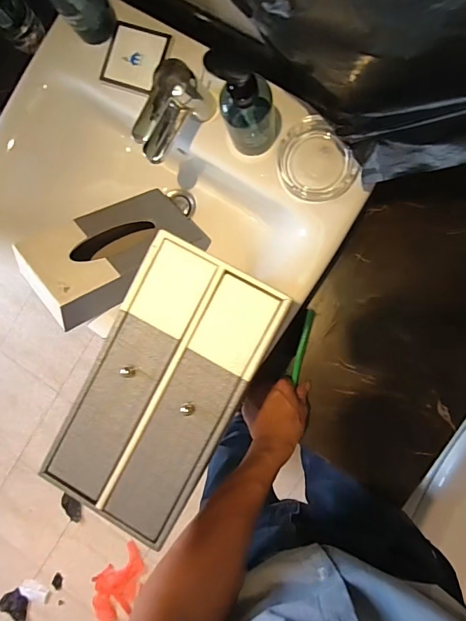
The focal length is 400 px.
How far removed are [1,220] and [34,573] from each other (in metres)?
1.41

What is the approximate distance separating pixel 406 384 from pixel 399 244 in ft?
0.73

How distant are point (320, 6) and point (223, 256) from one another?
1.320ft

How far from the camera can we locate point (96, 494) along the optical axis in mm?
363

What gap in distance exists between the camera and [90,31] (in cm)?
58.2

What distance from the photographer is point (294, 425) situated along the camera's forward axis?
55.2cm

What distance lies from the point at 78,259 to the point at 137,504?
343 mm

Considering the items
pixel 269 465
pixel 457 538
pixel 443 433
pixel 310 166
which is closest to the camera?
pixel 269 465

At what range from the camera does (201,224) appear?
71.9cm

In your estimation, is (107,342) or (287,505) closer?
(107,342)

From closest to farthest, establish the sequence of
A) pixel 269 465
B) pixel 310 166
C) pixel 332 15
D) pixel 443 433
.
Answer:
pixel 332 15, pixel 269 465, pixel 310 166, pixel 443 433

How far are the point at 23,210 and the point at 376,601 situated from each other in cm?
70.0

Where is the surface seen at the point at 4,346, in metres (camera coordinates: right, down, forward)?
(-0.843, 0.133, 1.490)

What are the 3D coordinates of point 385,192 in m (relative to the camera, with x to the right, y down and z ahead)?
(0.241, -0.186, 0.638)

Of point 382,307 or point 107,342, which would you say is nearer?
point 107,342

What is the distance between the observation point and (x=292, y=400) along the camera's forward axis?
1.895 feet

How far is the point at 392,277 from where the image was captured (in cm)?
64.7

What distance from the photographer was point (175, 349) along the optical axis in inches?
13.98

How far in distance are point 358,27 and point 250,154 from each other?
0.26 meters

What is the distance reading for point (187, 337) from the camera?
0.35 m

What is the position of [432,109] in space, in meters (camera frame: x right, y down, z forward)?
(0.202, -0.204, 0.409)

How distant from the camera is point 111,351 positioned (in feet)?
1.19

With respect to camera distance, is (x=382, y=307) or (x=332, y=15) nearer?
(x=332, y=15)
